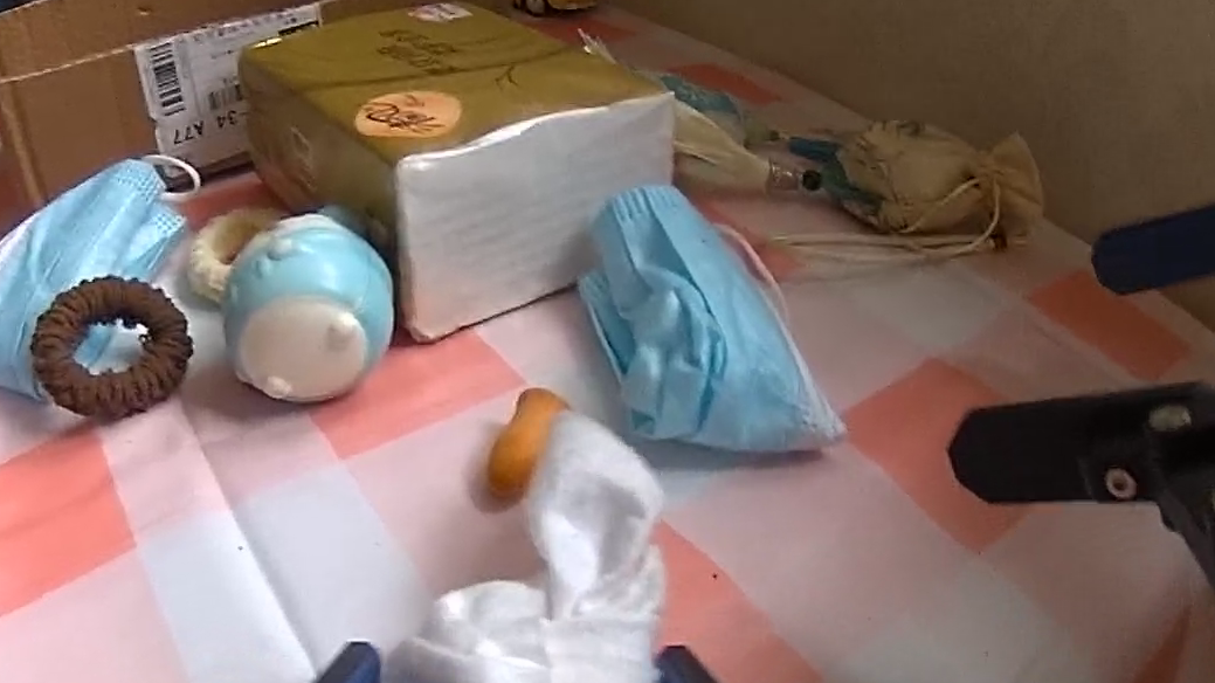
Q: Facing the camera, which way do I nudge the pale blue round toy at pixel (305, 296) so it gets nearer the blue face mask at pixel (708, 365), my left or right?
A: left
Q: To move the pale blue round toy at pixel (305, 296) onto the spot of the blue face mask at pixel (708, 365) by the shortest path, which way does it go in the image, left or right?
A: right
